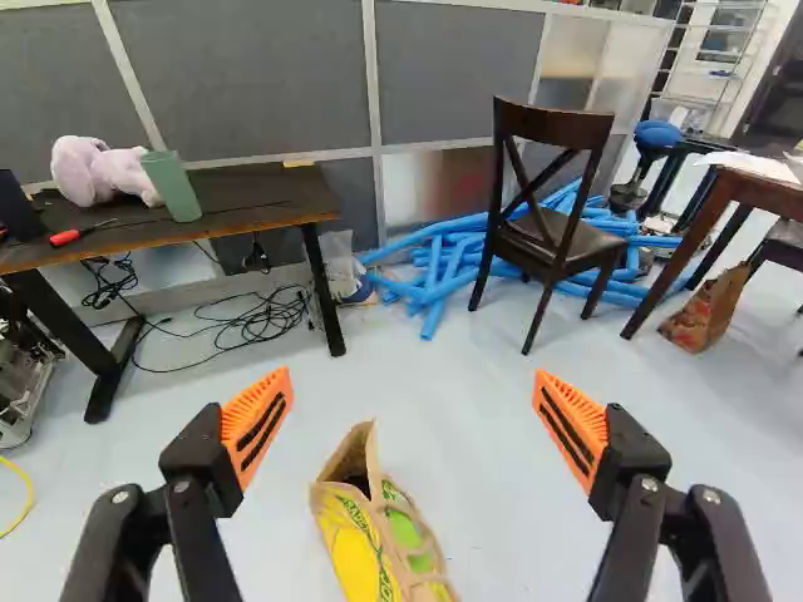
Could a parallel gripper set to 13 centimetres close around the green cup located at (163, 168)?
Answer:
yes
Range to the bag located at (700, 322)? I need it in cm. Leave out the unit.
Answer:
126
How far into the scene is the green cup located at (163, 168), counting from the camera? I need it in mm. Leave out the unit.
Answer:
732
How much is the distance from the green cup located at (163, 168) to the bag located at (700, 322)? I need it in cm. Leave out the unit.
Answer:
197
